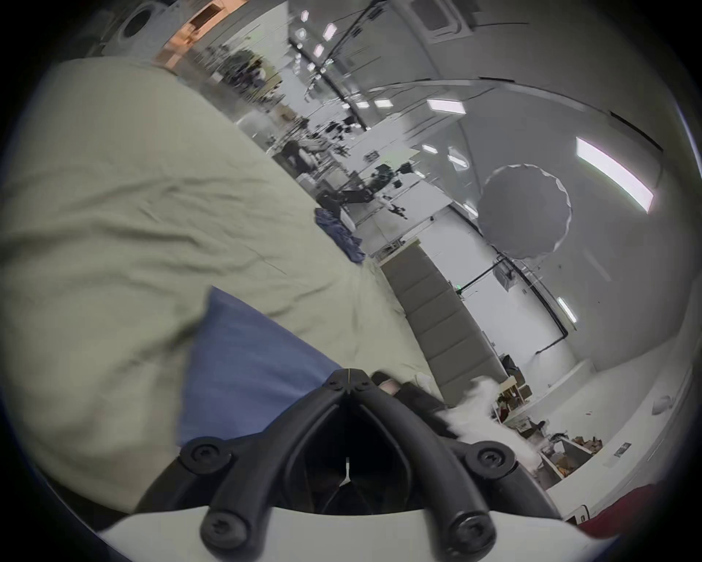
What's the camera's distance to the point at (233, 231)?
32 cm, roughly.

How far away does the point at (463, 187) sit from the point where this was shot?
Approximately 789 cm.

From where this photo was taken, how far away is the point at (235, 166)?
Around 46 cm.

How far into the scene is the point at (334, 218), counting from the camera?
Depth: 93 cm.

